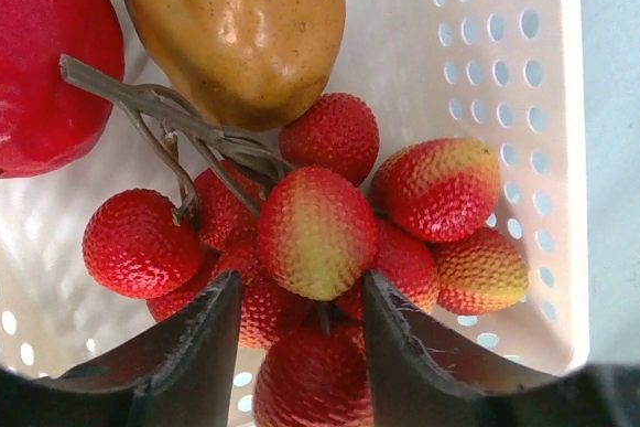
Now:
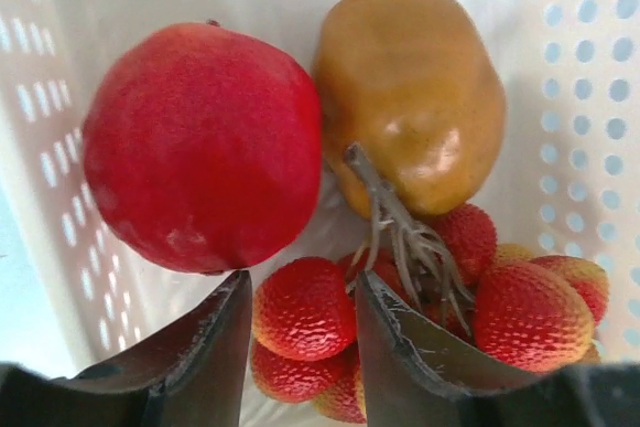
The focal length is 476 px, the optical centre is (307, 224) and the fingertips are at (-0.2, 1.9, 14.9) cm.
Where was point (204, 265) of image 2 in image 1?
out of view
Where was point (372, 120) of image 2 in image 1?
out of view
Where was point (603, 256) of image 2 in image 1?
[507, 145]
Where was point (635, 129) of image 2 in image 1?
out of view
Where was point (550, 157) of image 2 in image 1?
[445, 36]
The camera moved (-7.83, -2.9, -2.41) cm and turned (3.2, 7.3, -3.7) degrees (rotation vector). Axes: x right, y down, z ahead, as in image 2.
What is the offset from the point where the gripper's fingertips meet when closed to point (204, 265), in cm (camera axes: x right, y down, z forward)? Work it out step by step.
Match in image 1: out of view, so can't triangulate
Estimated depth ≈ 13.8 cm
Right of the camera = (x - centre x) · depth / focal length = (204 - 307) · 13.8 / 476 = -3.0 cm
Down from the camera = (y - centre y) · depth / focal length = (265 - 224) · 13.8 / 476 = 1.2 cm
Offset = (right, down, depth) - fingertips = (-3.0, 1.2, 13.8) - (-0.2, 1.9, 14.9) = (-2.8, -0.7, -1.1) cm
Between the fingers? maybe
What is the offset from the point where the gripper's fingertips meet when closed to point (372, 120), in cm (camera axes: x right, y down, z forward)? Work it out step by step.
Match in image 1: out of view, so can't triangulate
Estimated depth ≈ 15.3 cm
Right of the camera = (x - centre x) · depth / focal length = (372 - 307) · 15.3 / 476 = 2.1 cm
Down from the camera = (y - centre y) · depth / focal length = (120 - 224) · 15.3 / 476 = -3.3 cm
Offset = (right, down, depth) - fingertips = (2.1, -3.3, 15.3) - (-0.2, 1.9, 14.9) = (2.3, -5.2, 0.4) cm
Between the fingers? no
